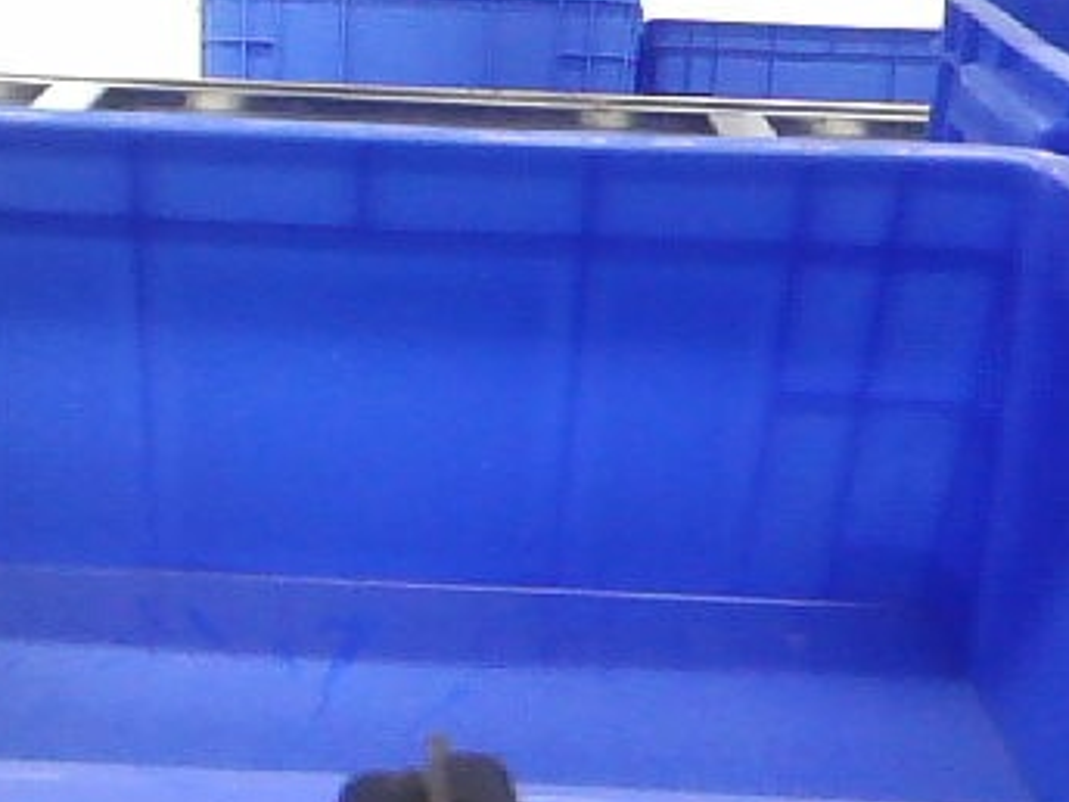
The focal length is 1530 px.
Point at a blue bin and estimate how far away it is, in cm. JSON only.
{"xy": [293, 17], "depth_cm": 149.5}
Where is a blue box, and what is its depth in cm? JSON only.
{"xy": [728, 60], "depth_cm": 180.2}
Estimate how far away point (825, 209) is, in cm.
46.7
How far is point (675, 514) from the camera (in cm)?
51.3
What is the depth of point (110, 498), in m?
0.514
